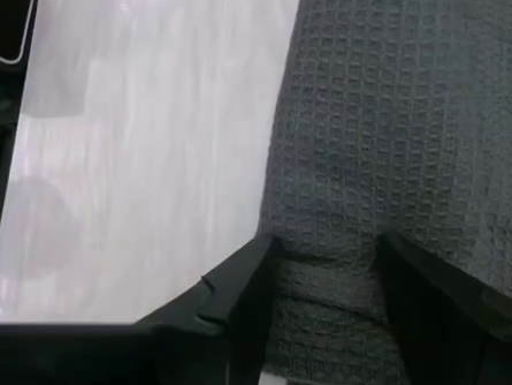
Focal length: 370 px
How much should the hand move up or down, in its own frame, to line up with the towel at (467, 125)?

It's 0.033 m up in the gripper's frame.

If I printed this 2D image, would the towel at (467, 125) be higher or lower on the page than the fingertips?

The towel at (467, 125) is higher in the 2D image.

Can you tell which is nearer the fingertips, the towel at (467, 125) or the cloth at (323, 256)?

Closer one's the cloth.

